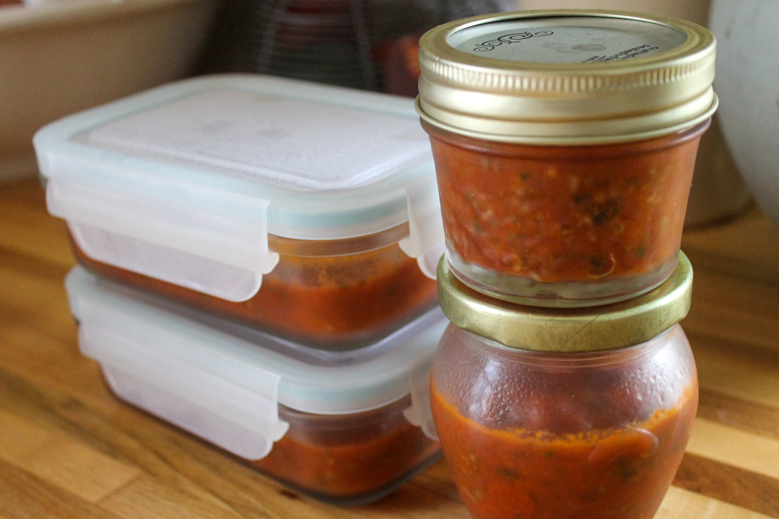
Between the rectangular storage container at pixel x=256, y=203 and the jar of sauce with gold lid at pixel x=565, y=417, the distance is 10.5 cm.
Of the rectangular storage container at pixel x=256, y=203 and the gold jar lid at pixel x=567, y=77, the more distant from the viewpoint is the rectangular storage container.
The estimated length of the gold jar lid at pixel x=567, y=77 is 6.8 cm.
